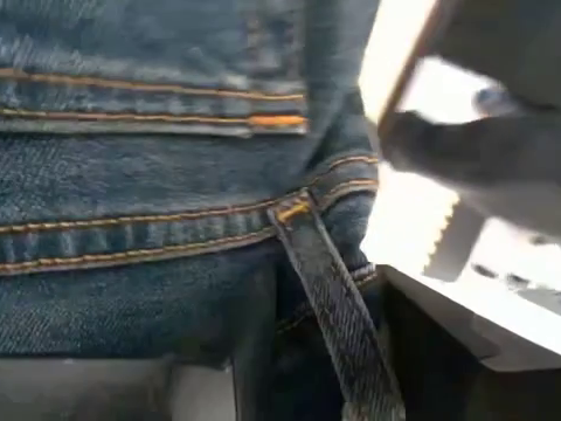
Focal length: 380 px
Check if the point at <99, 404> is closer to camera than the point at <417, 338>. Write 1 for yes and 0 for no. 1
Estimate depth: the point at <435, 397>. about 7.2 cm
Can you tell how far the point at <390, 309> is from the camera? about 9.0 cm
